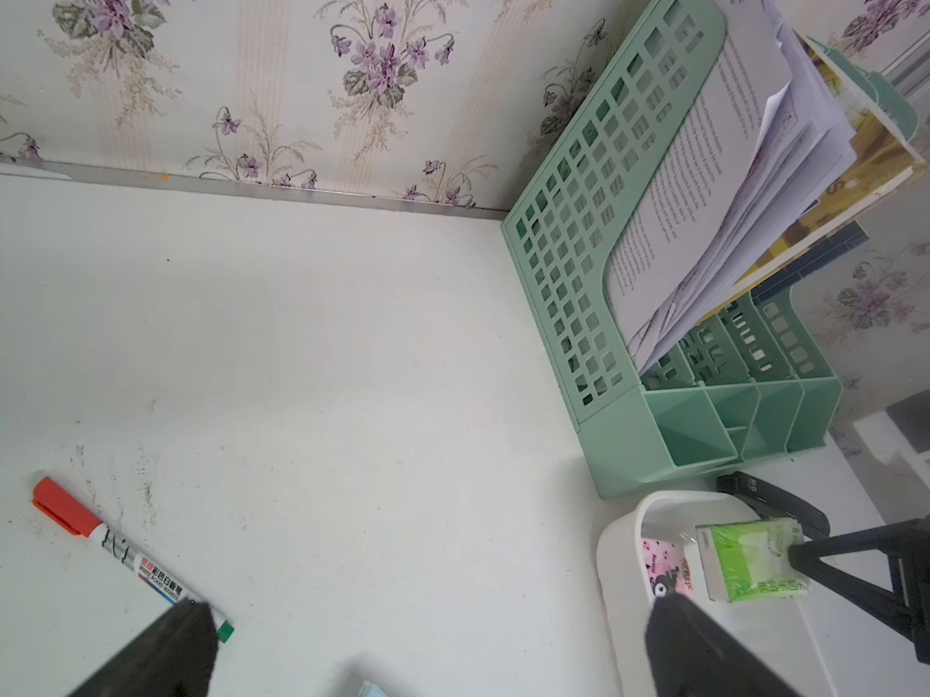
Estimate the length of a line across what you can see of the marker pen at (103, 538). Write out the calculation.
Physical size ≈ 14.3 cm
Opposite edges: (35, 486), (230, 635)
Size in the image = sqrt((230 - 35)^2 + (635 - 486)^2) = 245 px
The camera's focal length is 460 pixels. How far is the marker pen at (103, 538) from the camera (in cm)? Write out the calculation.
Distance = focal length * physical size / size in the image = 460 * 14.3 / 245 = 26.8 cm
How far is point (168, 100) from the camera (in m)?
0.398
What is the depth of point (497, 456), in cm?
41.7
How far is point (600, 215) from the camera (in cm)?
43.6
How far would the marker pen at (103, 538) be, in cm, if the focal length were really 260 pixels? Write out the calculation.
Distance = focal length * physical size / size in the image = 260 * 14.3 / 245 = 15.2 cm
